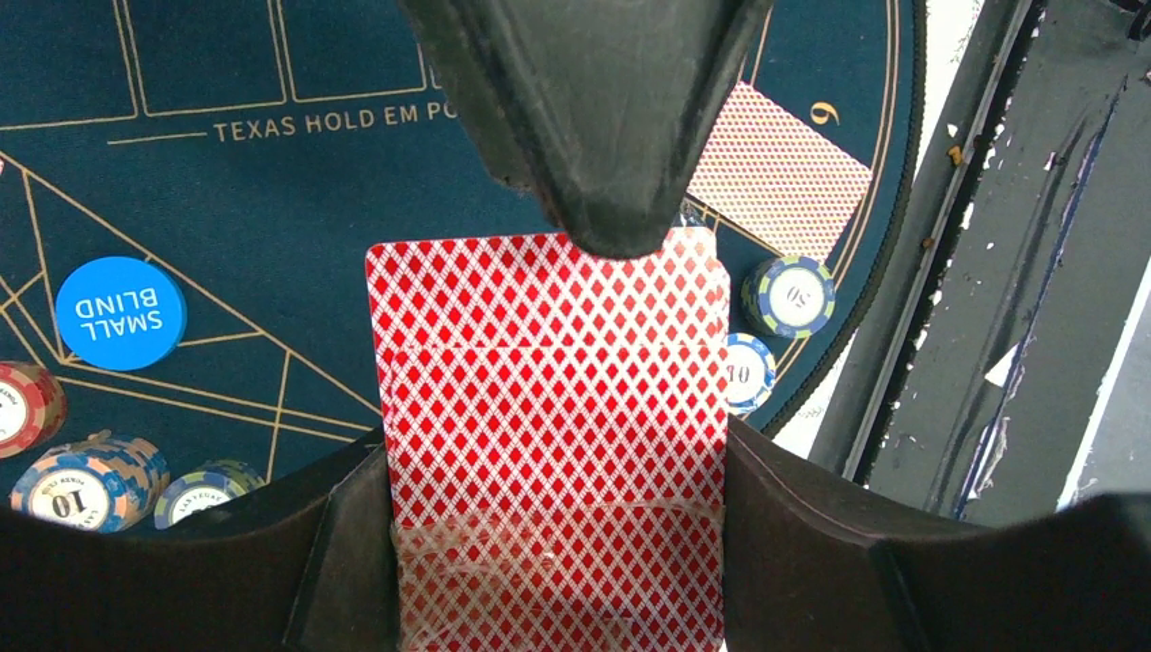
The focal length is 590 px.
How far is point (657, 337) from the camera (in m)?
0.109
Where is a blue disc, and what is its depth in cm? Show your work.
Position in the image: (121, 311)
Edge pixels: (120, 257), (120, 370)
Span in the image = 370 − 257 = 113 px
True span ≈ 4.9 cm
Distance from the camera = focal length × true span ÷ span in the image = 590 × 4.9 ÷ 113 = 25.6 cm
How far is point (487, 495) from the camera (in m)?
0.108
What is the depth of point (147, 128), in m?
0.255
